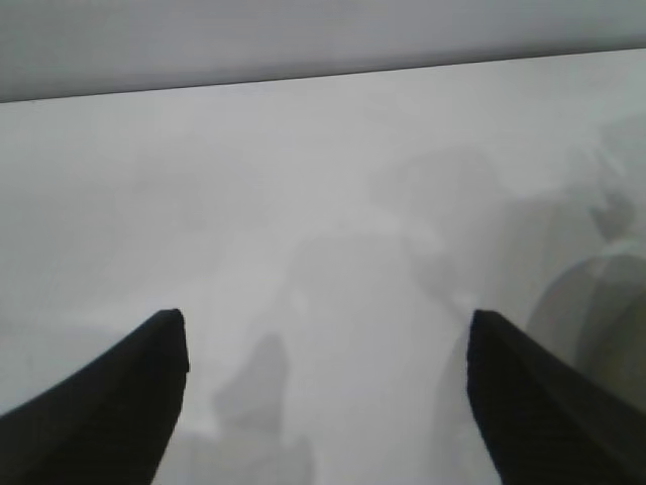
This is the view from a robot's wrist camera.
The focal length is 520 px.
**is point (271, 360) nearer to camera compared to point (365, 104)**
yes

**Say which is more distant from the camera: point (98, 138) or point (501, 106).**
point (501, 106)

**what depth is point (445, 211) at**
314 mm

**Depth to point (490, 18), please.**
347 mm

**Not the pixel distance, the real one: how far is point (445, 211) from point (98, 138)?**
194 mm

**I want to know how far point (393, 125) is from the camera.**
323 mm

